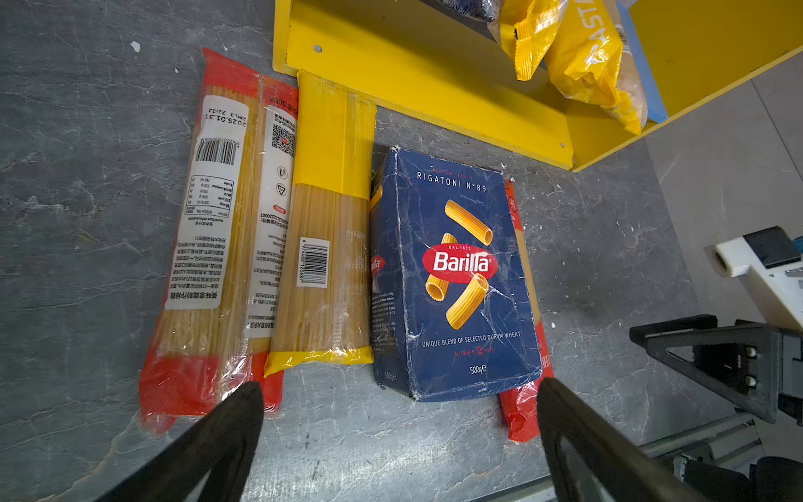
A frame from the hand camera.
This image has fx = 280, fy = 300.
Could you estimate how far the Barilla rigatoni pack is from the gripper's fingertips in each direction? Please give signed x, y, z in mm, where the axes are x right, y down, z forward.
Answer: (45, 19, 146)
